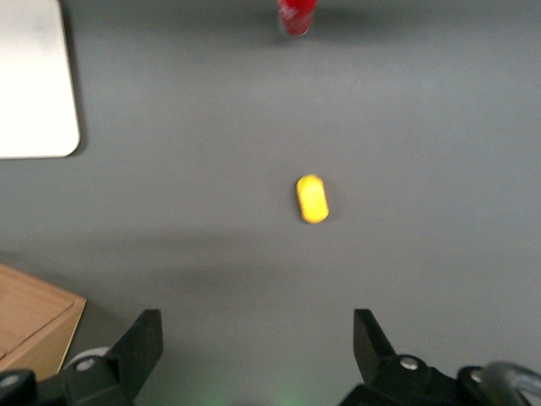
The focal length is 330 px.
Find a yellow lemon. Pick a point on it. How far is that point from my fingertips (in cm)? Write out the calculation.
Where the fingertips would meet: at (253, 315), depth ~ 15.5 cm
Yellow lemon: at (313, 198), depth ~ 54.0 cm
Ahead = object depth - fingertip depth = 54.0 - 15.5 = 38.5 cm
Right of the fingertips ~ 7.4 cm
Down from the fingertips ~ -6.2 cm
Distance = sqrt(ahead**2 + right**2 + down**2) = sqrt(38.5**2 + 7.4**2 + (-6.2)**2) = 39.7 cm
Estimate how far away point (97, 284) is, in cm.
61.3
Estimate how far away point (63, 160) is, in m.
0.565
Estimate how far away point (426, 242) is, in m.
0.595
